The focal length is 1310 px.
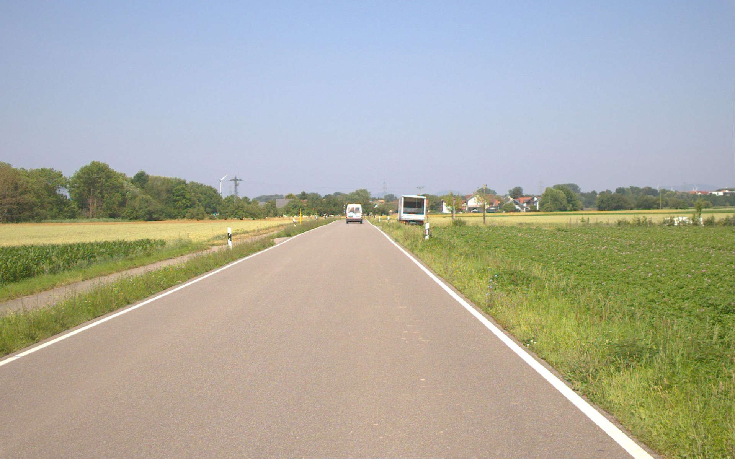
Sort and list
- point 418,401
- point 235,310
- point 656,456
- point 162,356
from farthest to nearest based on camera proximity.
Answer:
point 235,310
point 162,356
point 418,401
point 656,456

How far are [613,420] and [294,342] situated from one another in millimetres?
5952

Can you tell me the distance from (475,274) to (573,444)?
61.3 feet

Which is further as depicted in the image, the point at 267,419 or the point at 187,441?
the point at 267,419

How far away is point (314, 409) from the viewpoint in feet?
32.6

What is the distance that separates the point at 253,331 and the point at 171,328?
165 cm

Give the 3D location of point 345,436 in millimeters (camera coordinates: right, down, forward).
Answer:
(-133, 1412, 8822)

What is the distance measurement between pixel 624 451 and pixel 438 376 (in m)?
3.61

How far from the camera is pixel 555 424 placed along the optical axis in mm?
9458

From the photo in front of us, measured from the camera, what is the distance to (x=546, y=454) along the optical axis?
325 inches

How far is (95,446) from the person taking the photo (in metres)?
8.64

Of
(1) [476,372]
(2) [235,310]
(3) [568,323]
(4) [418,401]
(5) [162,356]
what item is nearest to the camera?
(4) [418,401]

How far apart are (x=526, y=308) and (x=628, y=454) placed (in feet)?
33.9

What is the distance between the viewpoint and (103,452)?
8.44 m

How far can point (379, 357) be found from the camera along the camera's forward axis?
13497mm

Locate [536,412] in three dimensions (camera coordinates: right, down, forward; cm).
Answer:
(129, 141, 987)

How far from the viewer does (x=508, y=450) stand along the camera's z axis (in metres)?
8.35

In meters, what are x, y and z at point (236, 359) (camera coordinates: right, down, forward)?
(-1.31, 1.36, 13.34)

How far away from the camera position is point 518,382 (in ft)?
37.9

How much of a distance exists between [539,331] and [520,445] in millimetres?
7429

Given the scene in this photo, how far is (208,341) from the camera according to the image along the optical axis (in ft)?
50.6

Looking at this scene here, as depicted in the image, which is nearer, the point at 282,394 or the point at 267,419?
the point at 267,419

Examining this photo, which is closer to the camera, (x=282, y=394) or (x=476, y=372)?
(x=282, y=394)
